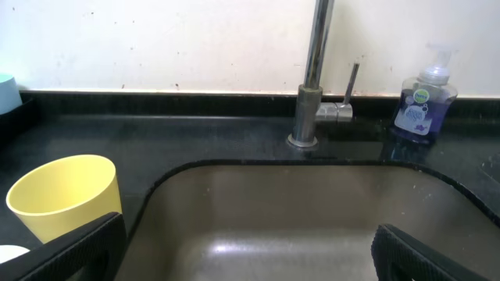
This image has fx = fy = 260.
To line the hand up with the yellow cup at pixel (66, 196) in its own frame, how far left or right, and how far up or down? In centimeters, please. left by 17 cm and down by 8 cm
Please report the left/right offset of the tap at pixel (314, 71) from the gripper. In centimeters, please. right by 9 cm
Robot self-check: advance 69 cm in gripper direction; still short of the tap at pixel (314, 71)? no
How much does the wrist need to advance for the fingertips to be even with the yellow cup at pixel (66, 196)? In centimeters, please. 11 cm
